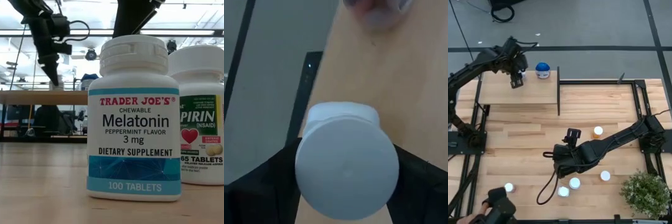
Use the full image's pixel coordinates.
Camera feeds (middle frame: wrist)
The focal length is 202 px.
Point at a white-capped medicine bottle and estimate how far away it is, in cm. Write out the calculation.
Position in the image: (346, 163)
Edges: (295, 161), (398, 161)
Size in pixels = 398 − 295 = 103 px
Real size ≈ 3.9 cm
Depth = focal length × real size / size in pixels = 202 × 3.9 / 103 = 7.6 cm
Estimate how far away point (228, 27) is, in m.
1.393
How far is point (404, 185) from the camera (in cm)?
7.4
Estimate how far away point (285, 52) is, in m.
1.255
